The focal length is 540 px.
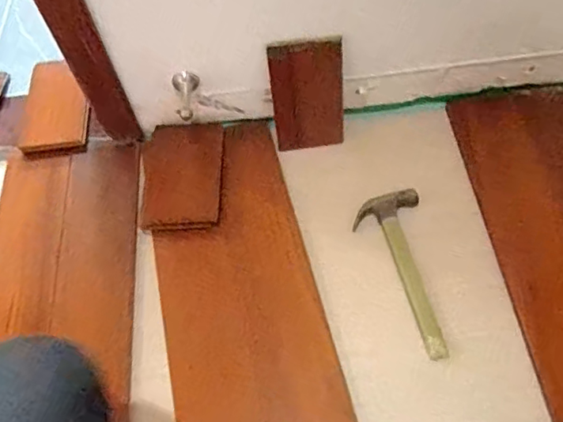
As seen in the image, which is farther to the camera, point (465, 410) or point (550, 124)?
point (550, 124)

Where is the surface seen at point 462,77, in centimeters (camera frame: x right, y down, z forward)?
(34.5, -25.3, 102.8)

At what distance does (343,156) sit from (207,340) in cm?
43.2

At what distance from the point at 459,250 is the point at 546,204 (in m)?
0.187

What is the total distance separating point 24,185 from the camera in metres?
1.055

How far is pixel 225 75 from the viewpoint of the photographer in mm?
1025

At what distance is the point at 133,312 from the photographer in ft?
2.913

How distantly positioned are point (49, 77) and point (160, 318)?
23.88 inches

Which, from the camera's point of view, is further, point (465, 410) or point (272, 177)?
point (272, 177)

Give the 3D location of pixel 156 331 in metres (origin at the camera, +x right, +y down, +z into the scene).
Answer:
(-0.199, 0.193, 0.864)

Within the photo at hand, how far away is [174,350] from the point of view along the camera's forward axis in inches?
33.48

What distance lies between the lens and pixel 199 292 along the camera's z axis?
89.8cm

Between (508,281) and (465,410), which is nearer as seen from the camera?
(465,410)

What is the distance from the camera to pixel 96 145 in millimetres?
1095

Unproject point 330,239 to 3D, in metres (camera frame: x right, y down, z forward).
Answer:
(0.086, 0.049, 0.946)

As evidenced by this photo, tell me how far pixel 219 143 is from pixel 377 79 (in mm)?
325

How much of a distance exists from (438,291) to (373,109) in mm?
405

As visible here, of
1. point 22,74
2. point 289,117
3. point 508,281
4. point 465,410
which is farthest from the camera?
point 22,74

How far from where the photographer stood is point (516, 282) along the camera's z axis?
881mm

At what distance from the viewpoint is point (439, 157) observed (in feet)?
3.415

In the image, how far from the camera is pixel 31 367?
42.1 centimetres

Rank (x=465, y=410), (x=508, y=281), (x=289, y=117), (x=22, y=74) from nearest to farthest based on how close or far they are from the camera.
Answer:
1. (x=465, y=410)
2. (x=508, y=281)
3. (x=289, y=117)
4. (x=22, y=74)

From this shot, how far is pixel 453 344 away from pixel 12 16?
1242 millimetres
